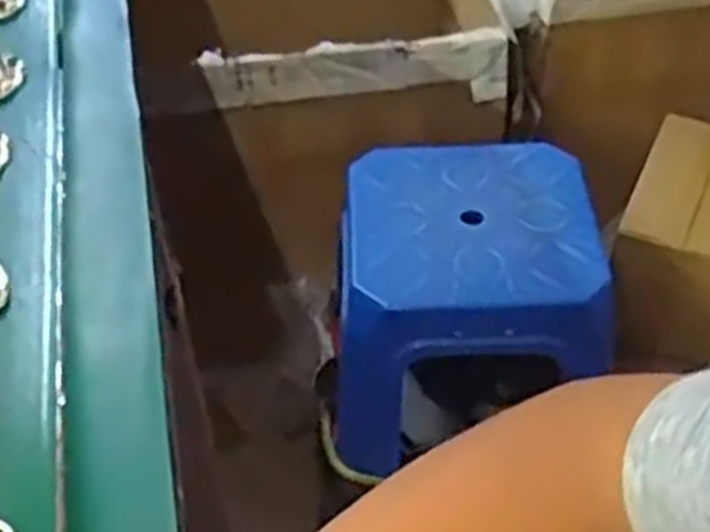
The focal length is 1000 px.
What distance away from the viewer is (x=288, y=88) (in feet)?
4.10

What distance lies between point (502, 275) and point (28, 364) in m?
0.61

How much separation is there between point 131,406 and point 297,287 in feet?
3.02

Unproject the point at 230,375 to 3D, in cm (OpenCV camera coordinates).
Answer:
(-18.4, 16.3, 148.0)

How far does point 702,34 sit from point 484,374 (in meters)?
0.67

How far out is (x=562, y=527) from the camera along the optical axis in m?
0.36

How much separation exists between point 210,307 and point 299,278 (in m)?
0.13

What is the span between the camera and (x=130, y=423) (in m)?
0.51

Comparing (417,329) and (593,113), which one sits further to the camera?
(593,113)

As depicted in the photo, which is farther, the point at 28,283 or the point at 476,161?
the point at 476,161

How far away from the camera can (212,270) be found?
1390 mm

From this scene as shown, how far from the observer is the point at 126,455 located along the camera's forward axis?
0.50 m

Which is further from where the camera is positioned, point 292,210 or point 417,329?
point 292,210

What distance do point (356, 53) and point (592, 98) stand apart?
1.815 feet

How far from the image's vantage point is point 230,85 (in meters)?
1.23

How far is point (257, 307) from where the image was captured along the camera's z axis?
4.719ft

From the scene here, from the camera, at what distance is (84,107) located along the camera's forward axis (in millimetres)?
715

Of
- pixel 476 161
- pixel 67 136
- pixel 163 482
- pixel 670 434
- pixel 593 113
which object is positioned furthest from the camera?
pixel 593 113

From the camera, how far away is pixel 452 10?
156.5 cm

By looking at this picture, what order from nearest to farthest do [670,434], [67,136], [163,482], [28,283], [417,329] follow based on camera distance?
[670,434] → [163,482] → [28,283] → [67,136] → [417,329]

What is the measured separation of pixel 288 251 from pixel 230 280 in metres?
0.09

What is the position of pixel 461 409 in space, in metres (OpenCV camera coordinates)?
(0.128, 0.172, 1.192)

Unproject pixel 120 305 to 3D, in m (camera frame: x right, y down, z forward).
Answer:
(-0.133, 0.022, 0.568)
